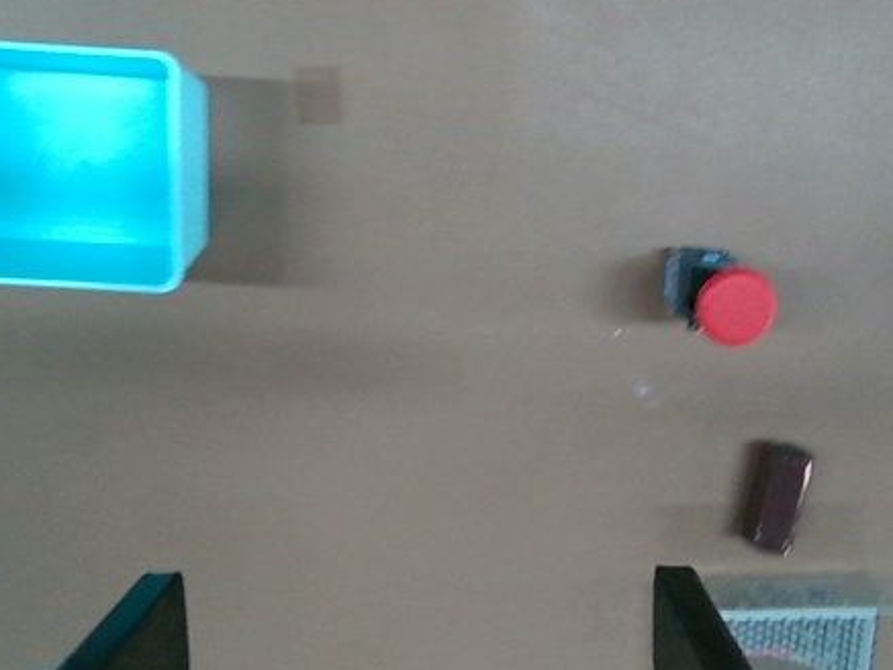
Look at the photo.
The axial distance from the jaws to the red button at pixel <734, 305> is 23 cm.
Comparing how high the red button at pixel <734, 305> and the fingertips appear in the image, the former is higher.
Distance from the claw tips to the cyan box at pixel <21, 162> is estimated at 37 cm.
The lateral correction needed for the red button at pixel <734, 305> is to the right.
